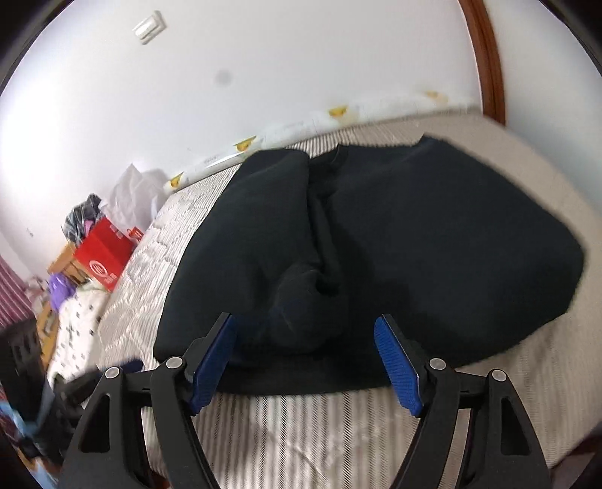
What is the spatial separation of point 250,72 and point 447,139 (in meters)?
0.462

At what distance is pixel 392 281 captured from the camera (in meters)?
0.180

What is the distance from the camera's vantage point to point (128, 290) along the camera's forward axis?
37.3 cm

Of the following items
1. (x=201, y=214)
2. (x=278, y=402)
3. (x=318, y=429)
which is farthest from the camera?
(x=201, y=214)

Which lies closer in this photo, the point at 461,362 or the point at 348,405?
the point at 461,362

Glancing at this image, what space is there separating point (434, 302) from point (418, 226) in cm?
7.9

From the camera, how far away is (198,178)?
22.65 inches

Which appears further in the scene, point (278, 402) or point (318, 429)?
point (278, 402)

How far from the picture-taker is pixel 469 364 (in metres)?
0.118

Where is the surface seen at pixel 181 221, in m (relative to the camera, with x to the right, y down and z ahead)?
(-0.273, -0.074, 0.457)

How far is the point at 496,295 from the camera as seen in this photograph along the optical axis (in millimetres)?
128

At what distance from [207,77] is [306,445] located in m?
0.699

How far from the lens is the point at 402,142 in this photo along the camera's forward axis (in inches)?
14.50

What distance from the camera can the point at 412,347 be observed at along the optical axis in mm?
82

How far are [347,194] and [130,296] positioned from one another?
42.7 cm

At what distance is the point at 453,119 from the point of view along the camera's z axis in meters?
0.383

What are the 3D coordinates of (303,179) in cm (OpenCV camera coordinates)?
(-0.3, -8.7, 25.9)

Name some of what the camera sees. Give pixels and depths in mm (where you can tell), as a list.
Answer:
- white plastic bag [131,195]: 554 mm
- black knit garment [414,233]: 198 mm
- red cardboard box [103,260]
